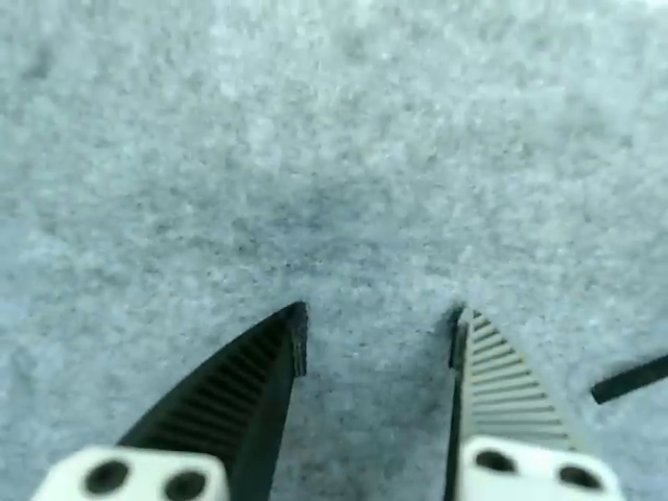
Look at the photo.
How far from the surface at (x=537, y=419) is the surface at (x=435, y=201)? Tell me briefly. approx 64 millimeters
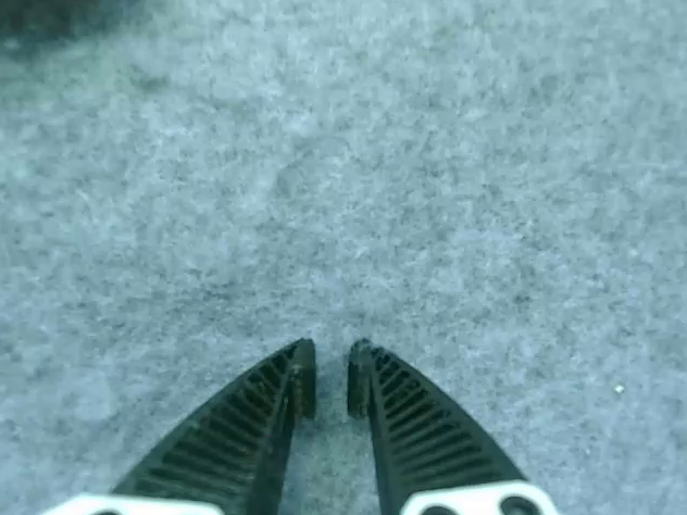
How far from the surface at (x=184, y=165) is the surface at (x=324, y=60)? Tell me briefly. approx 44 millimeters
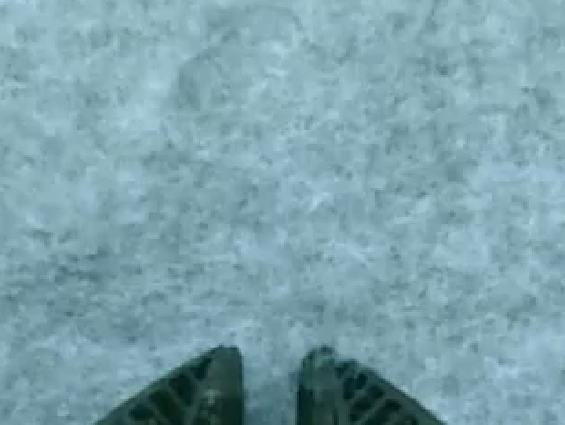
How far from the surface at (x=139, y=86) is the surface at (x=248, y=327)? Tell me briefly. approx 39 millimeters
